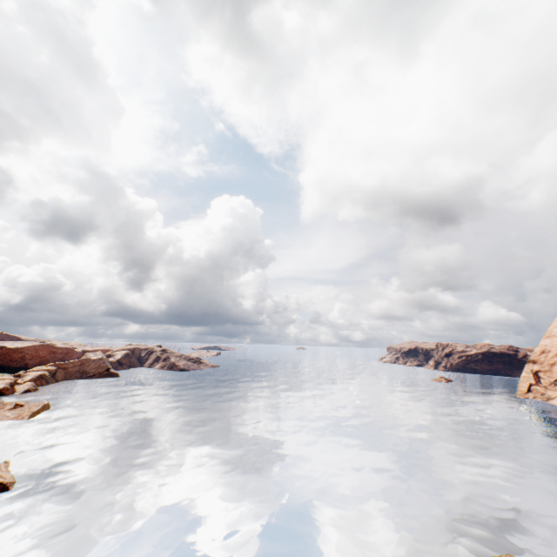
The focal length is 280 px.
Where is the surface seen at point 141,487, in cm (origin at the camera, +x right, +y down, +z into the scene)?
(-1522, 2324, 3092)

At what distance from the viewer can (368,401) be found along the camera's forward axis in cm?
7519

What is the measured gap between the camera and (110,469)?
34750mm

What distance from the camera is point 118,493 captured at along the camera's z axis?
29.6m

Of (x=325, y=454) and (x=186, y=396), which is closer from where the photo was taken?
(x=325, y=454)

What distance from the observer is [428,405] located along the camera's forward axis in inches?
2876

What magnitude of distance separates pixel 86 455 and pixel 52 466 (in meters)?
3.89

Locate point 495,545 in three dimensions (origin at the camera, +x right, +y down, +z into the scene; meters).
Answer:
(18.37, 22.57, 23.56)

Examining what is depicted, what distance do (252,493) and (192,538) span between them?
826 cm

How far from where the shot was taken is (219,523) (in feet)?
83.5

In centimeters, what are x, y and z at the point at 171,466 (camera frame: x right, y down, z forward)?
(-1384, 2435, 3616)

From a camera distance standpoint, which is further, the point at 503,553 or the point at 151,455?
the point at 151,455

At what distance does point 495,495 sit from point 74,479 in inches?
1888

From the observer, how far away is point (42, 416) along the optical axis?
55.4 m

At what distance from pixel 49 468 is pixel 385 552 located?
128ft

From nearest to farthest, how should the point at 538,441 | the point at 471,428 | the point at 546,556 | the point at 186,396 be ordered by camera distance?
the point at 546,556
the point at 538,441
the point at 471,428
the point at 186,396

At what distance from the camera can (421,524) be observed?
26.0 m

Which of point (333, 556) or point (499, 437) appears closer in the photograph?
point (333, 556)

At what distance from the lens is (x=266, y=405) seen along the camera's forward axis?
226 feet

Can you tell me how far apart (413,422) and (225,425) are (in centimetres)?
3825

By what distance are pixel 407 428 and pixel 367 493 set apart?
27.6 metres

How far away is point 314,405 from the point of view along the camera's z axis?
70.0 m

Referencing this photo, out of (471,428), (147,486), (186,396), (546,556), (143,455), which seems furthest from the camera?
(186,396)
